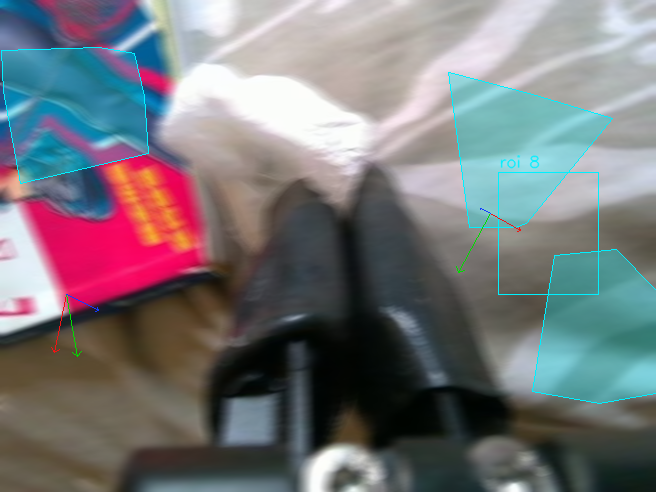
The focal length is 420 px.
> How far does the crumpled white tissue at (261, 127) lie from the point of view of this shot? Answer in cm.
8.2 centimetres.
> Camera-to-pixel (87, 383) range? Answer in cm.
About 14.5 centimetres from the camera.
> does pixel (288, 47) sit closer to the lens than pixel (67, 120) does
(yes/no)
yes
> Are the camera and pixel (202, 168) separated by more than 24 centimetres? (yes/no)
no
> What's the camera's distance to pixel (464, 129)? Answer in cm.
Depth: 9.4 centimetres.
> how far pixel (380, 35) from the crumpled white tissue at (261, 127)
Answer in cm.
Around 4.0 centimetres.
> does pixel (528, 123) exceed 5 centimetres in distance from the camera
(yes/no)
yes
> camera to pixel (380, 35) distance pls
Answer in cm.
Depth: 9.8 centimetres.
